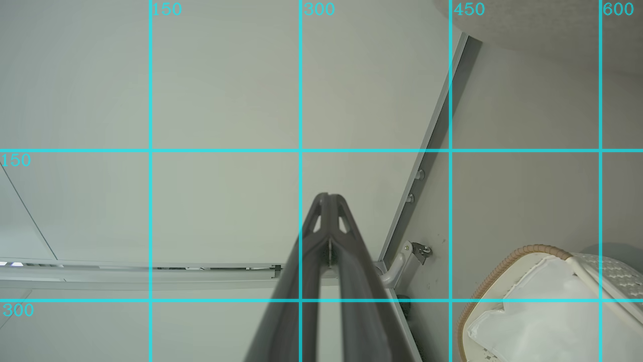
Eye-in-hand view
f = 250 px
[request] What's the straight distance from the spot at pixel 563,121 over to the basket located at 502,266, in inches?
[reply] 11.5 inches.
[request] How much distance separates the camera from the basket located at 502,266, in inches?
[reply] 14.6 inches.
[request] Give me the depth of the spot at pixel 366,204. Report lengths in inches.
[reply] 33.1 inches.
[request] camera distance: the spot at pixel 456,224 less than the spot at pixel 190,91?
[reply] No.
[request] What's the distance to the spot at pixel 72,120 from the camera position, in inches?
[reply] 22.7 inches.
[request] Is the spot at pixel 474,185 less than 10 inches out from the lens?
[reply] No.
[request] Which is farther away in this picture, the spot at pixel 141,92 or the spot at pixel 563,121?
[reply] The spot at pixel 141,92.
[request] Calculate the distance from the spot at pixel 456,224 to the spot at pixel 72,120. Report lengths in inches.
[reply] 40.5 inches.
